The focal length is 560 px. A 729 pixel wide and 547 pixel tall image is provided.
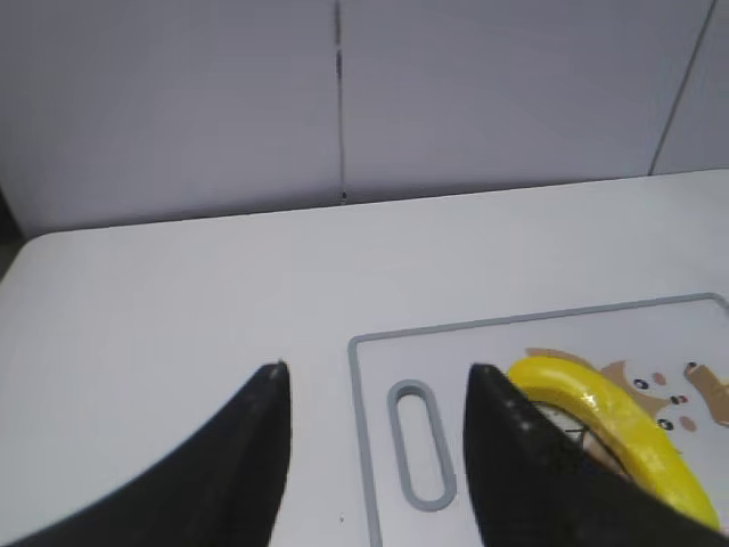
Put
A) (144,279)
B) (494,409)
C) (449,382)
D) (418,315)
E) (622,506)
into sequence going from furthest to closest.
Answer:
1. (144,279)
2. (418,315)
3. (449,382)
4. (494,409)
5. (622,506)

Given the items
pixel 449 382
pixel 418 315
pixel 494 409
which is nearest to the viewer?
pixel 494 409

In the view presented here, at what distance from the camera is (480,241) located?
2.036 feet

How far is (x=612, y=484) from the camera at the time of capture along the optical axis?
75 mm

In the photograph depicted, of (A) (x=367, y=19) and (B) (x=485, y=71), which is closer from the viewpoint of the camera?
(A) (x=367, y=19)

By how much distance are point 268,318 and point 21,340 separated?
240 millimetres

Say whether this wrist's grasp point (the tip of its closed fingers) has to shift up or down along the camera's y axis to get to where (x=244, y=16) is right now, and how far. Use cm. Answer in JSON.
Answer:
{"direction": "up", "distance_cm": 26.4}

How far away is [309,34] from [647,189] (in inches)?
17.03

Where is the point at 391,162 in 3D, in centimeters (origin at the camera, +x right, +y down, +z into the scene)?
(2.9, -11.2, 66.6)

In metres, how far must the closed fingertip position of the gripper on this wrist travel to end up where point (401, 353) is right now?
0.389

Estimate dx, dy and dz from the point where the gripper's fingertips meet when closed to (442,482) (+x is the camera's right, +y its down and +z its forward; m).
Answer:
(0.053, 0.134, 0.293)

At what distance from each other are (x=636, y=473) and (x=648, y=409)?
423 millimetres

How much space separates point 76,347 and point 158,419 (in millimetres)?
133

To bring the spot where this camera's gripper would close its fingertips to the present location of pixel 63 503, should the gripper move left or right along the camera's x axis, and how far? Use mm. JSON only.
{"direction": "left", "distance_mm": 227}

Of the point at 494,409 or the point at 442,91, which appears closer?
the point at 494,409

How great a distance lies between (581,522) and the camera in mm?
73

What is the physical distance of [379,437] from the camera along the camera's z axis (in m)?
0.443

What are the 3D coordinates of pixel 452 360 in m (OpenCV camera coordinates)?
(0.076, 0.093, 0.495)

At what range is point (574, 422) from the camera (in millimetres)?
439

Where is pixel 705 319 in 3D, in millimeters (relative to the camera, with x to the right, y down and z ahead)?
(308, 58, 513)

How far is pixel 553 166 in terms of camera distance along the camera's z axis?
0.690 meters

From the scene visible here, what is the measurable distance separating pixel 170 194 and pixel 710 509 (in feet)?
1.945

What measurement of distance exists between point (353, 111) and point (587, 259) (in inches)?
11.67

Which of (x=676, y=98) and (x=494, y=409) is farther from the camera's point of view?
(x=676, y=98)

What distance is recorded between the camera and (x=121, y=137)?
24.03 inches

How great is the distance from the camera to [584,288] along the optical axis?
554mm

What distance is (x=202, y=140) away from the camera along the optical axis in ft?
2.045
